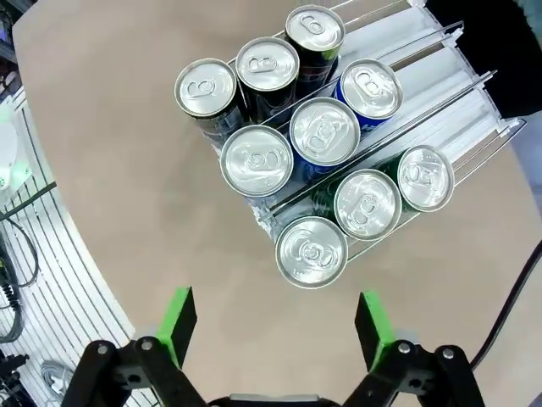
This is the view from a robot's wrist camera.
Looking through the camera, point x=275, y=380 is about 35.8cm away.
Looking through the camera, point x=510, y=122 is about 32.3cm away.
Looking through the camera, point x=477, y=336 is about 34.8cm away.
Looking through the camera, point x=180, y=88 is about 23.3cm away.
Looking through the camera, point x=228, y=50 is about 35.5cm away.
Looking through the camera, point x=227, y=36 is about 35.5cm away.
